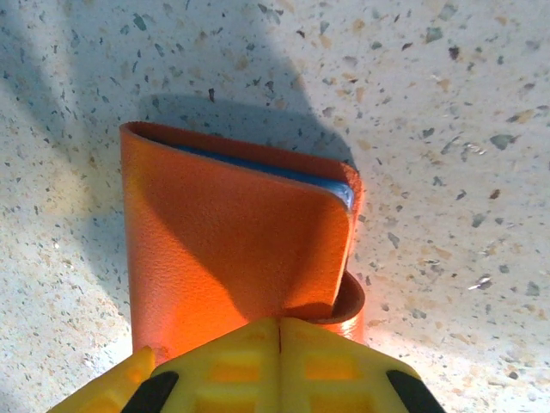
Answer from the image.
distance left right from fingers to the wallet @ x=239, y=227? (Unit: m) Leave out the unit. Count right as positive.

-0.011

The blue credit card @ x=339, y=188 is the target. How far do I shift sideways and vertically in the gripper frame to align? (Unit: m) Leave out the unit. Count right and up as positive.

(+0.014, +0.040)

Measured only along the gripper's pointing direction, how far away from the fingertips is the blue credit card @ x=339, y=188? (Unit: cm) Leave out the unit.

1.0

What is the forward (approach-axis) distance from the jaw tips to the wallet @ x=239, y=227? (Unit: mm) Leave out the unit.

10

